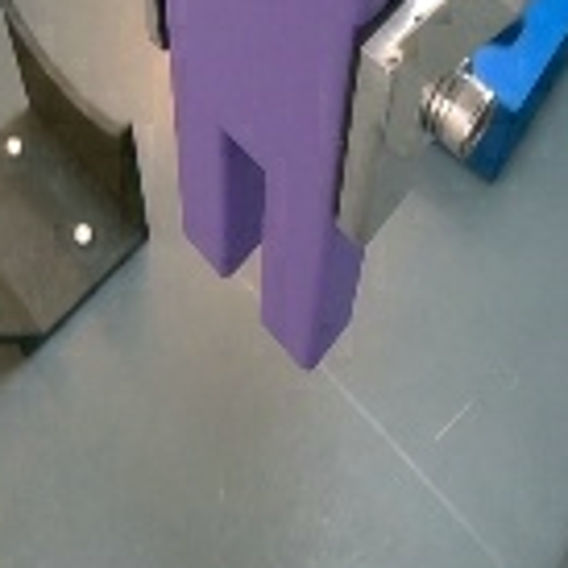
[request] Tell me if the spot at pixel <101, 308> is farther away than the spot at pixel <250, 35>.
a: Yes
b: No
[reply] a
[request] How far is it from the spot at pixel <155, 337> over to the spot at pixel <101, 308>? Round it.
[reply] 0.04 m.
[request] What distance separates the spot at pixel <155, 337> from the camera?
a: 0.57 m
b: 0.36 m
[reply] b
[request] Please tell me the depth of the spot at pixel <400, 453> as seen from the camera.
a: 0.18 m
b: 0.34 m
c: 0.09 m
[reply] b
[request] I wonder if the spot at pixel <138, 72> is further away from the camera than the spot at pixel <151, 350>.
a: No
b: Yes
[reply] b
